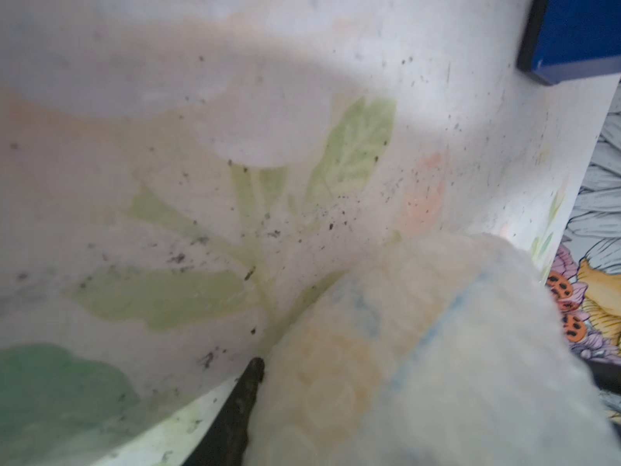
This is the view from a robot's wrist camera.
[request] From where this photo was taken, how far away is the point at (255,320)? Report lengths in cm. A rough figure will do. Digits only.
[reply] 9
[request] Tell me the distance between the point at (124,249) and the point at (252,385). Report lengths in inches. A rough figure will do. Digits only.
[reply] 2
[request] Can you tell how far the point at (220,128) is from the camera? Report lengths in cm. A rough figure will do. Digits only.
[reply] 7
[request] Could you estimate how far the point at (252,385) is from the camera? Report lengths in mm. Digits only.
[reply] 80
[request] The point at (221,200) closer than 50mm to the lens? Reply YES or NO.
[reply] NO
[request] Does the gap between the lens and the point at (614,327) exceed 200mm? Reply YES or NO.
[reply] YES
